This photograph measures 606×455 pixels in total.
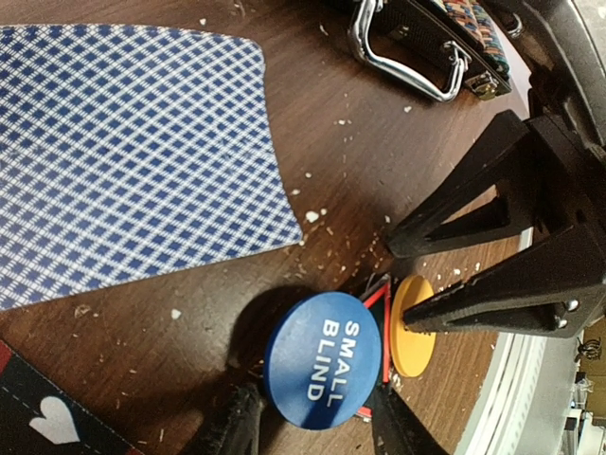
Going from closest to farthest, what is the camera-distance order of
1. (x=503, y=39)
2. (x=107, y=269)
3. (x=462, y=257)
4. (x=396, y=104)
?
(x=107, y=269)
(x=396, y=104)
(x=462, y=257)
(x=503, y=39)

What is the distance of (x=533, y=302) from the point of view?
0.08 metres

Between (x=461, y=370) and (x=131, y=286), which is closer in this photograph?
(x=131, y=286)

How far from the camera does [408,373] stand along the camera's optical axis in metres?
0.13

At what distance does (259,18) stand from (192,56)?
0.07m

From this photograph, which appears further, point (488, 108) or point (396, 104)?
point (488, 108)

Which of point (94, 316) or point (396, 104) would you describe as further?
point (396, 104)

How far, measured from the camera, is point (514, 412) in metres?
0.23

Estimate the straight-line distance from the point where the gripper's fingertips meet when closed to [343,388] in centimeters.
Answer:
1.2

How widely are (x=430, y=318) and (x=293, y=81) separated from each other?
11.0 cm

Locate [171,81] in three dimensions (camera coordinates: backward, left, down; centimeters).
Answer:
(-6.8, 3.5, -3.9)

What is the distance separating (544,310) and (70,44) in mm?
178

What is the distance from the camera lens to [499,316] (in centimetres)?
10.8

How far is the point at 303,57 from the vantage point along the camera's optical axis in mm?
131

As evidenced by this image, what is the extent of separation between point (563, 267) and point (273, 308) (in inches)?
3.68

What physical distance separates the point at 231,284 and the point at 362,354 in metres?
0.05

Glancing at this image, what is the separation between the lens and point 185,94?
0.233 feet

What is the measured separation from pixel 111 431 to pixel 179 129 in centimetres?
8.4

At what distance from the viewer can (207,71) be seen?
7.4 centimetres

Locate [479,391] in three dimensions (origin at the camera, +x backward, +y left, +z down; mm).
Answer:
(-191, -122, 113)

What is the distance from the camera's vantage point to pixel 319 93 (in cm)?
13.3

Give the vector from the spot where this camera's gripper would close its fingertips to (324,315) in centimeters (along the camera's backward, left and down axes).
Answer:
(-0.8, -0.3, -2.7)

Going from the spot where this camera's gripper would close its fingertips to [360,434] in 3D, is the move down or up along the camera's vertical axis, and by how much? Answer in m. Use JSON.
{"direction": "down", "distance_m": 0.035}

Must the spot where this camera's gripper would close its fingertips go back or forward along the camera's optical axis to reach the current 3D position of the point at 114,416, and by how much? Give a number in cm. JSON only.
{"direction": "back", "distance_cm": 2.4}

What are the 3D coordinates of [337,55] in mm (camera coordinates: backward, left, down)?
(-145, -13, -92)

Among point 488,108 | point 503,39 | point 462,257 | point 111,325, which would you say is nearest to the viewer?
point 111,325

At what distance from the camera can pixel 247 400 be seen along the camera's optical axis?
83 millimetres
